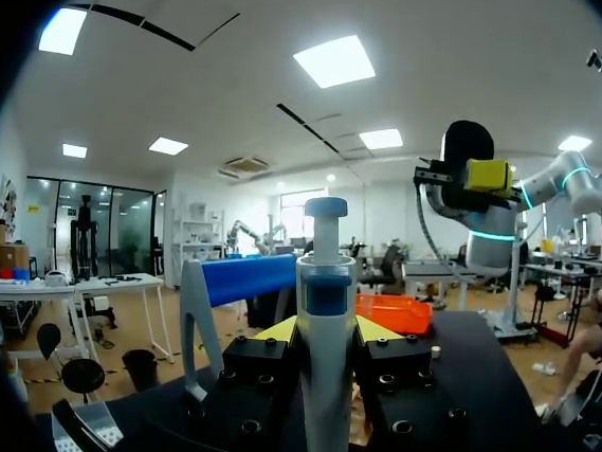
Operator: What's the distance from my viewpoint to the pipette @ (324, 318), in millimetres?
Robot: about 88 mm
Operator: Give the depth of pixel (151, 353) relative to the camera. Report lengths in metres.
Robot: about 1.141 m
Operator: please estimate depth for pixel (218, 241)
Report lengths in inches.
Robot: about 198.4 in
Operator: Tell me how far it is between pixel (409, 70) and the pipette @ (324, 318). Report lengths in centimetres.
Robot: about 240.5 cm
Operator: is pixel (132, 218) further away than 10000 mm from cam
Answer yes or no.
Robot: no
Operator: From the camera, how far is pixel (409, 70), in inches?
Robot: about 63.3 in
